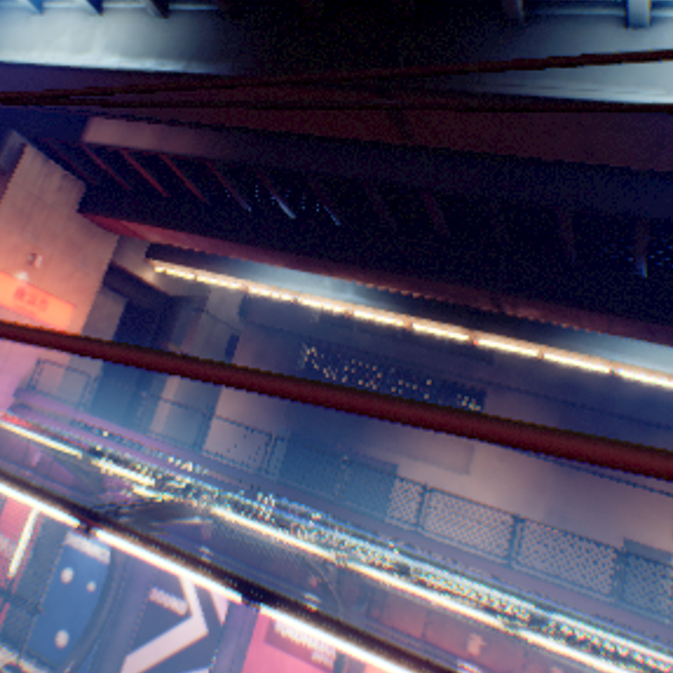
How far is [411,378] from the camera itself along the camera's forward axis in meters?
45.8

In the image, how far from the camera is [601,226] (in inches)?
773

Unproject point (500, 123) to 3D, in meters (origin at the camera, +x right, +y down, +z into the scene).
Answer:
(2.67, -3.53, 12.03)

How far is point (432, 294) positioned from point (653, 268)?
21.2 feet

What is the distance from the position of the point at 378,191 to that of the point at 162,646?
14354 millimetres

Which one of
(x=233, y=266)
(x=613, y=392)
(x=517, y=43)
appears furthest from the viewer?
(x=613, y=392)

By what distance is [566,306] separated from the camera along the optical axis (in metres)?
21.3

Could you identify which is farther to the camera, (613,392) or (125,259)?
(613,392)

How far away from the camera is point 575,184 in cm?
1843

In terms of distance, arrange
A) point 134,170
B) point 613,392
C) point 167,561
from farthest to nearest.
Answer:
1. point 613,392
2. point 134,170
3. point 167,561

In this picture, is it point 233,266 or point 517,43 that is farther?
point 233,266

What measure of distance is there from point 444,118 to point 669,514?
106ft

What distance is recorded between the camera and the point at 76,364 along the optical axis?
114 feet

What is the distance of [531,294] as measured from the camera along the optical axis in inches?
854

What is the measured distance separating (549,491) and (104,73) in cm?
3319

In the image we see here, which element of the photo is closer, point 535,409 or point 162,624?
point 162,624

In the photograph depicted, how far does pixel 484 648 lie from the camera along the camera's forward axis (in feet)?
68.5

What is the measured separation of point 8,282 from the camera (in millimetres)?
25837

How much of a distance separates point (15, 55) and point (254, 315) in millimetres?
34202

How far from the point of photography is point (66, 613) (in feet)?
81.1

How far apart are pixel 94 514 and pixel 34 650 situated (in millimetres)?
17815

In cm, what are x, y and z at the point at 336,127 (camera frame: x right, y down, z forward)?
(0, -404, 1393)

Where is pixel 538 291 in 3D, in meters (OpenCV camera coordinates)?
(5.56, -1.45, 21.65)
